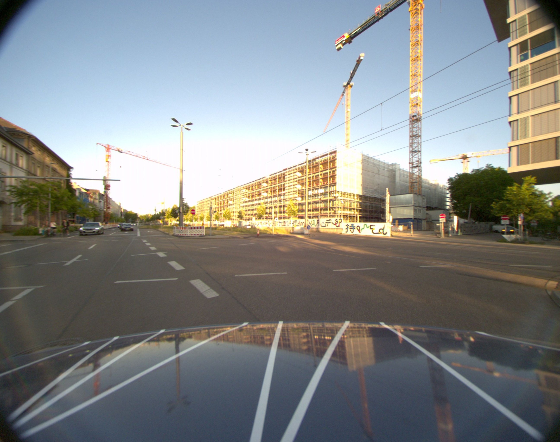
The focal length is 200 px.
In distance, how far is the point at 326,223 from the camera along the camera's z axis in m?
40.4

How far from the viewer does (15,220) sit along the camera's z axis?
27105 mm

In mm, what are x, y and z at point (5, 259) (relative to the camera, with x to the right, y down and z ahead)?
(-12528, 1652, 8930)

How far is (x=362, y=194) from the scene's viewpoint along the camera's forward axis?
5485cm

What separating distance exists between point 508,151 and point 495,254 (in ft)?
78.5

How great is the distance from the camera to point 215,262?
8051 millimetres

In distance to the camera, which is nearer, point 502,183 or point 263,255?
point 263,255

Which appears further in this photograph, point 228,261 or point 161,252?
point 161,252

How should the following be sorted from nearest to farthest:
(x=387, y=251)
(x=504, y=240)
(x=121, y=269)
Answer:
(x=121, y=269) → (x=387, y=251) → (x=504, y=240)

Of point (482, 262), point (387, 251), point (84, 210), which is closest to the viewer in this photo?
point (482, 262)

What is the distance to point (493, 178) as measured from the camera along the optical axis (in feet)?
204

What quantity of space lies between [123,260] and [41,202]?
2777 cm

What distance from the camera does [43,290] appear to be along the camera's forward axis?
485 cm

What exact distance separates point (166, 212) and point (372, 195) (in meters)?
56.6

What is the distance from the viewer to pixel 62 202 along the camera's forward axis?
99.0 ft

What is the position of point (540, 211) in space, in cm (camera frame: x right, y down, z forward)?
(2664, -117, 2018)

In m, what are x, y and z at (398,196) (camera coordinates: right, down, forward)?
(27.63, -6.19, 46.34)

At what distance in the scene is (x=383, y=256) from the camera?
9888 mm

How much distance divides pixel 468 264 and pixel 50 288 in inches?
546

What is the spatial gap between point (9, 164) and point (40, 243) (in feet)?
68.4

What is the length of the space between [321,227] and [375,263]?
112ft

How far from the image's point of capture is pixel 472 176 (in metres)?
67.7
